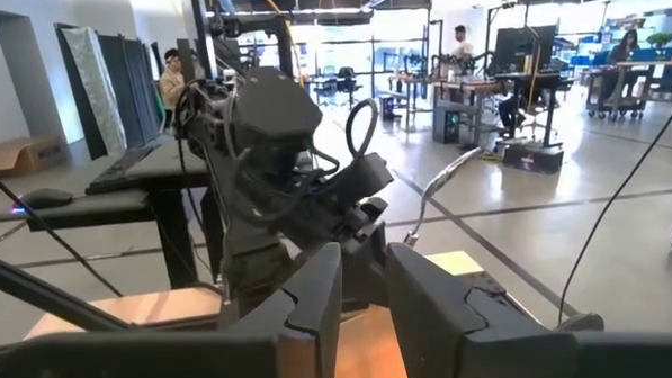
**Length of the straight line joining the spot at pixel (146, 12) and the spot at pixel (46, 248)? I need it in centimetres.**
roughly 414 centimetres

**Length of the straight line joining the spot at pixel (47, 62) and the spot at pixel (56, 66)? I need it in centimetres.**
roughly 13 centimetres

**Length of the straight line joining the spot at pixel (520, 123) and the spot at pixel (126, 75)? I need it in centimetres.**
roughly 519 centimetres

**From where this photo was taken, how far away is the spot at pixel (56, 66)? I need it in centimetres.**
520 centimetres or so.

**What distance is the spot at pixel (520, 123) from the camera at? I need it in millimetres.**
I'd estimate 4519 millimetres.

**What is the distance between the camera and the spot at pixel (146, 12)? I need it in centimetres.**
I'd estimate 545 centimetres.

